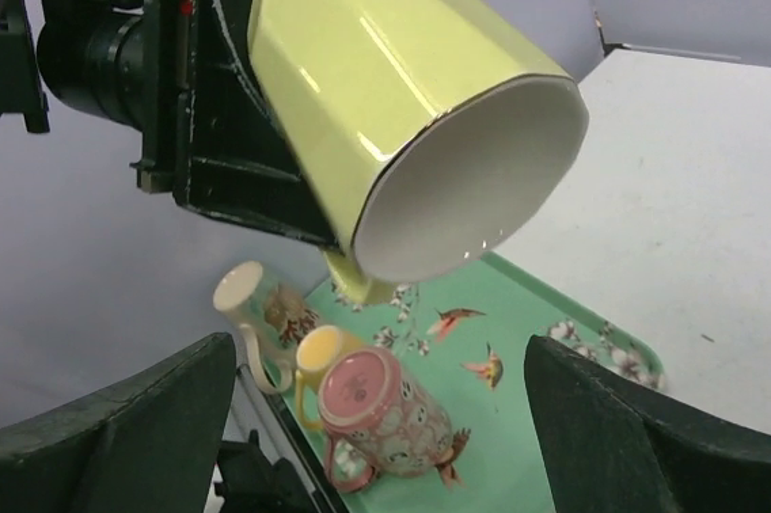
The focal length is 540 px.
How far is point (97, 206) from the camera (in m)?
0.58
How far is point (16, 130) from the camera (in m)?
0.51
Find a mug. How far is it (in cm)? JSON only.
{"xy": [373, 407], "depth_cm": 45.0}
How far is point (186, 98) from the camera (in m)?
0.22
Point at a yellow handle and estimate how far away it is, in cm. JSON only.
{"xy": [304, 421], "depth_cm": 60.7}
